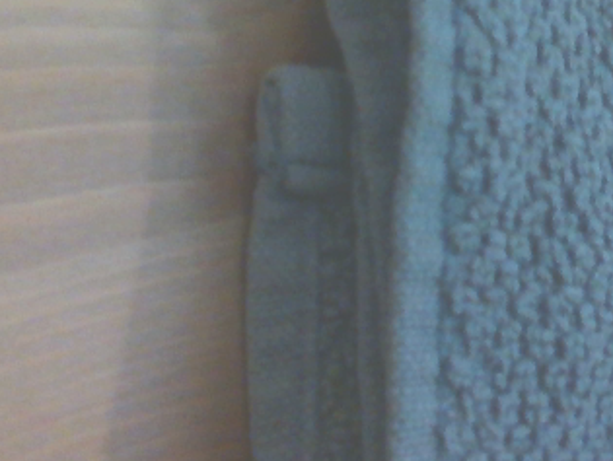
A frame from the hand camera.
**camera to the spot at <174, 119> distance pls
I need it in cm. No need to be exact. Answer in JSON.**
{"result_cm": 15}

**I need the actual distance from the spot at <174, 119> to the spot at <121, 460>, not the on-screen one. I need it in cm. No need to be exact. Answer in JSON.**
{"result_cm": 4}

**How far off is the spot at <215, 458> from the spot at <444, 98>? I need it in cm. No need to be exact. Answer in JSON.**
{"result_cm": 5}

